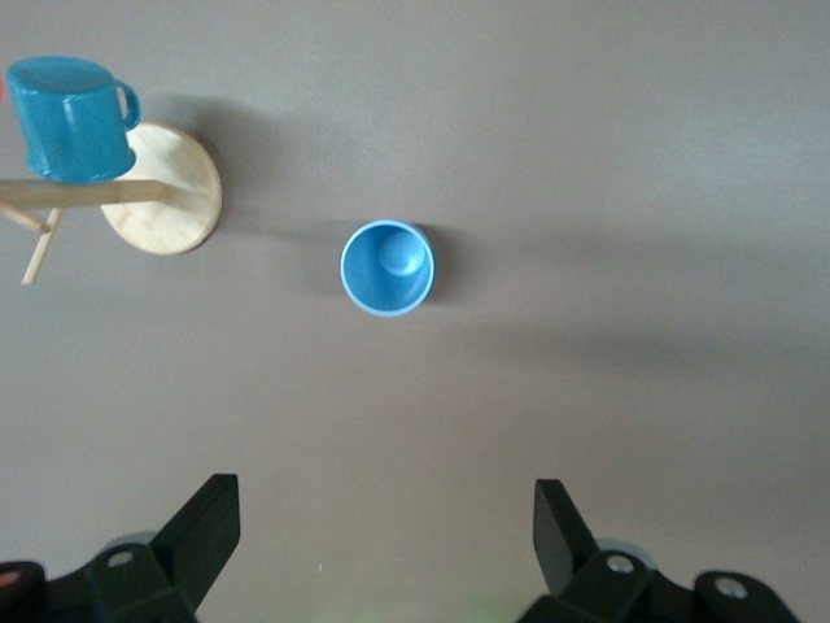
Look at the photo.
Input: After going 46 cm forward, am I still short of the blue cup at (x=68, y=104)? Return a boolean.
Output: false
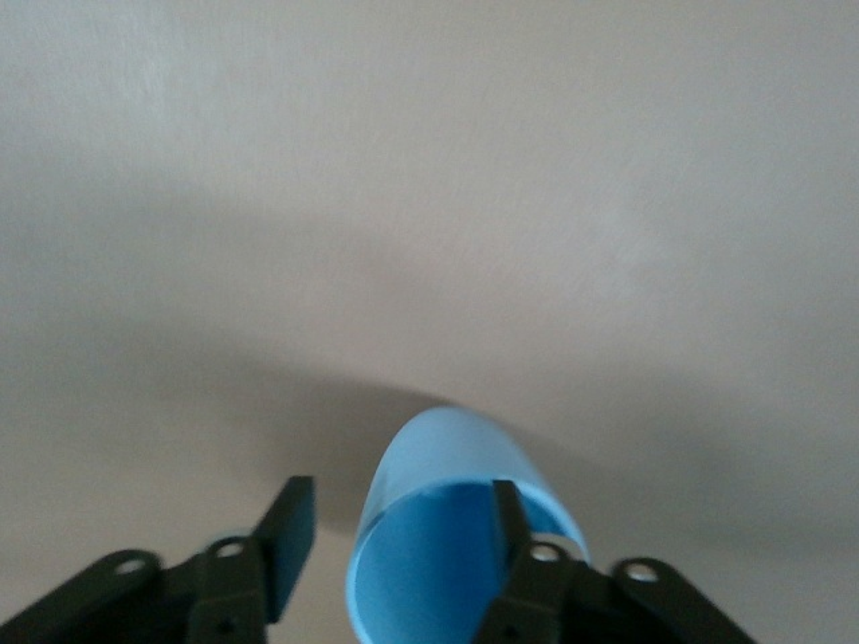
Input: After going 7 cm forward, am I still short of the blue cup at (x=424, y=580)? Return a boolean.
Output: false
